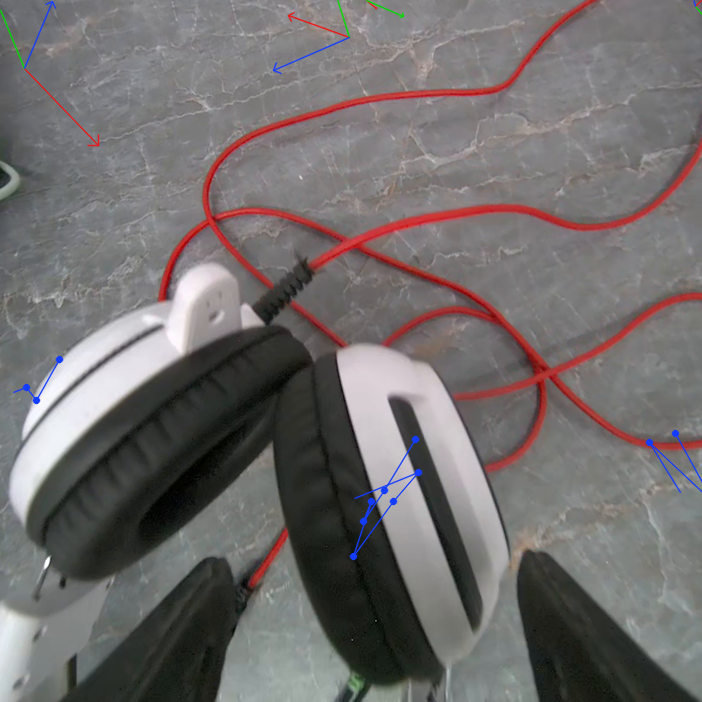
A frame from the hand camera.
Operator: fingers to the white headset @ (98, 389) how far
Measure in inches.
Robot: About 3.3in.
